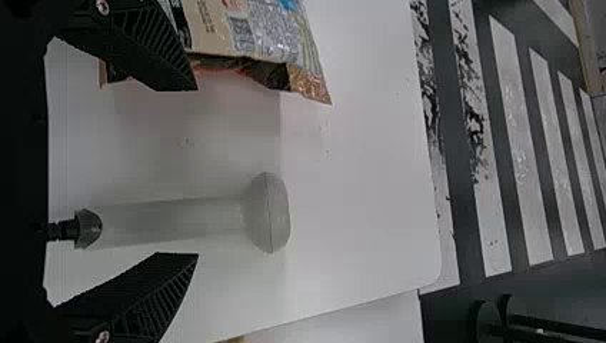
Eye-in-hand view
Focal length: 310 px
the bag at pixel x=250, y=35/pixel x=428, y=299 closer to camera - the bag at pixel x=250, y=35
